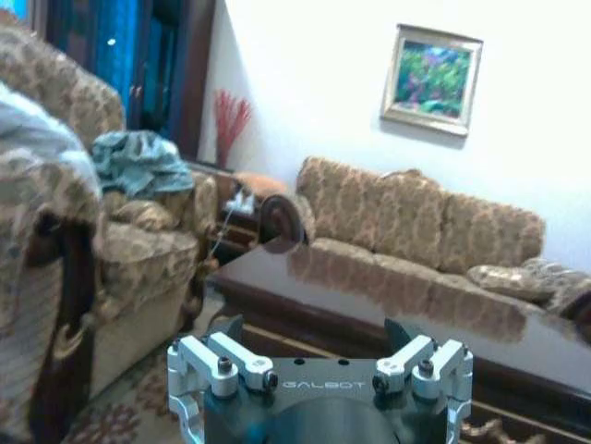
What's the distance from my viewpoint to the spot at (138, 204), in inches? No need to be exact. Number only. 55
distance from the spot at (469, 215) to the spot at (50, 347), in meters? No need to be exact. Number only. 2.64
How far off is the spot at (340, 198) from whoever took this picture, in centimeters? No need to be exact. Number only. 259
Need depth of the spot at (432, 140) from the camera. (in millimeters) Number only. 2740
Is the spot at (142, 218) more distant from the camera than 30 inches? yes
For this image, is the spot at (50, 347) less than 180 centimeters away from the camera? yes
